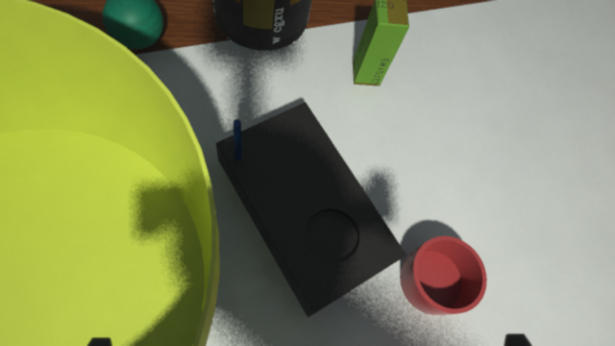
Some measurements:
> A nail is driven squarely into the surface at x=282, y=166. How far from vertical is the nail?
0 degrees
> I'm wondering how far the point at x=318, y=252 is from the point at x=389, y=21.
15.0 cm
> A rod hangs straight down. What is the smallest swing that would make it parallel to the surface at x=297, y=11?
0 degrees
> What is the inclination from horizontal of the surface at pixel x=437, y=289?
0 degrees
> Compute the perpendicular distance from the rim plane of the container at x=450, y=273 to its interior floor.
2.5 cm
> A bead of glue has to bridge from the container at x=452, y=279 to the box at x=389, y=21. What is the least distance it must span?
12.6 cm
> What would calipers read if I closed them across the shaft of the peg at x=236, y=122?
0.4 cm
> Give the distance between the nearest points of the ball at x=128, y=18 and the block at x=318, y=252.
9.5 cm
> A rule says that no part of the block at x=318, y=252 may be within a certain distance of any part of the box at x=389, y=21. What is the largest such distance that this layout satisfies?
5.3 cm
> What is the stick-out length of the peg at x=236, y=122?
4.4 cm
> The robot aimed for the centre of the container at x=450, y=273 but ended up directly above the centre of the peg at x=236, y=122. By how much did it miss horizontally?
14.6 cm
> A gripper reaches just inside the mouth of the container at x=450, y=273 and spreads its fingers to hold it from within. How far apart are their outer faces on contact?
4.0 cm
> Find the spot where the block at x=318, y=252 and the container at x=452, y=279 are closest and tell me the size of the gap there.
0.5 cm
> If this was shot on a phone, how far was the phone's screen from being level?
23 degrees
